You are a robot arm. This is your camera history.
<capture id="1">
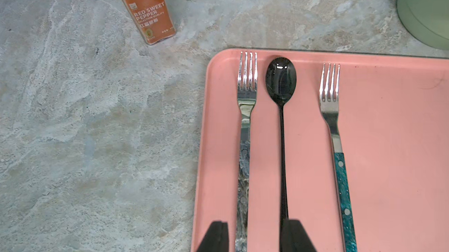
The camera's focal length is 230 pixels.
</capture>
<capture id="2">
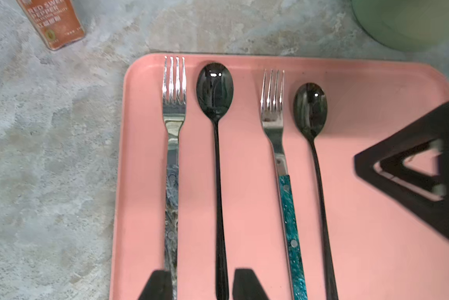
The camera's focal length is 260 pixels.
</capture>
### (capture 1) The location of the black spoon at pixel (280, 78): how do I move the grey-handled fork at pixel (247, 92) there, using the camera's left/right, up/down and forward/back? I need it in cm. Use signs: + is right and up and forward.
(4.1, 1.6, -0.4)

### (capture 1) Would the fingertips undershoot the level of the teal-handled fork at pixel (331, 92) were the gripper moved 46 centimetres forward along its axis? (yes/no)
no

